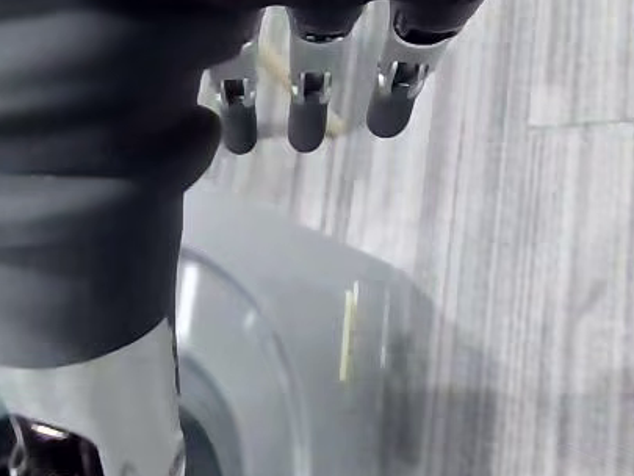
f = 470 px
Query: What's the range from the camera to the spot at column 407, row 71? I need it in cm. Return JSON.
Result: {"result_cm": 15.0}
Query: Does the spot at column 390, row 257 appear closer to the camera than the spot at column 226, row 138 in this picture? Return JSON.
Result: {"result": false}
Query: Which of the two, the spot at column 556, row 396 or the spot at column 127, row 367, is further from the camera? Return JSON.
Result: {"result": "spot at column 556, row 396"}
